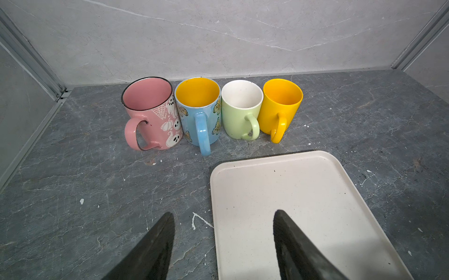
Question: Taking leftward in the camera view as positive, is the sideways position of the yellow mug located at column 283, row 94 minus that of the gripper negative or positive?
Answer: negative

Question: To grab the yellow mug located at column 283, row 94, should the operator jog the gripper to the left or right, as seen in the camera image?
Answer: right

